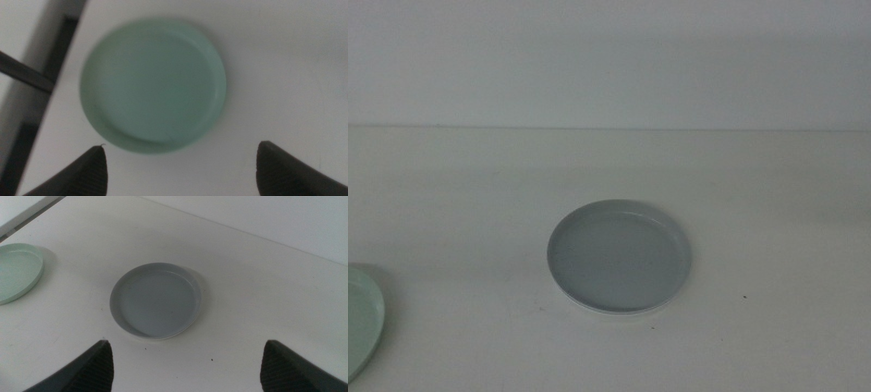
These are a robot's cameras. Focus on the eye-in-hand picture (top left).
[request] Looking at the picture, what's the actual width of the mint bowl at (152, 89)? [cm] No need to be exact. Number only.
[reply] 19
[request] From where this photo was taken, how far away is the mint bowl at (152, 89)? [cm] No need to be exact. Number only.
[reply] 33
